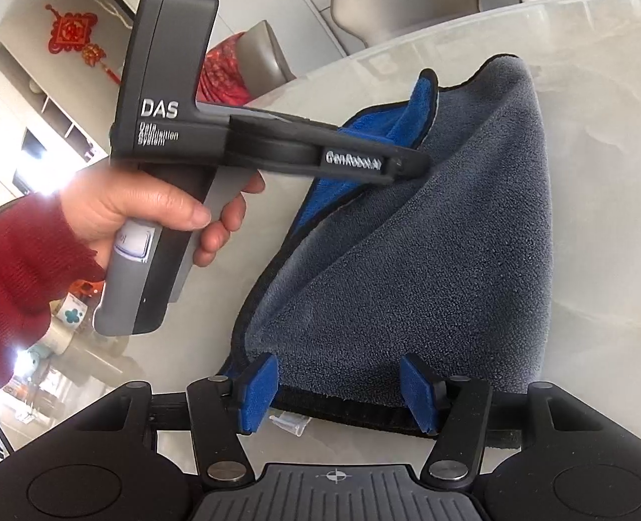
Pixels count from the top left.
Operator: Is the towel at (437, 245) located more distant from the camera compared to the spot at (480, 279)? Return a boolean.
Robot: true
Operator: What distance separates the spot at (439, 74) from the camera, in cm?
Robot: 33.8 centimeters
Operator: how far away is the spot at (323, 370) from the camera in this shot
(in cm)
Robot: 16.9 centimeters
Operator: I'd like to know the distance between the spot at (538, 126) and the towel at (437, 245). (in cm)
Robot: 10.5 centimeters
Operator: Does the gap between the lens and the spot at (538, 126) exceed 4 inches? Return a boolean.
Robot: true
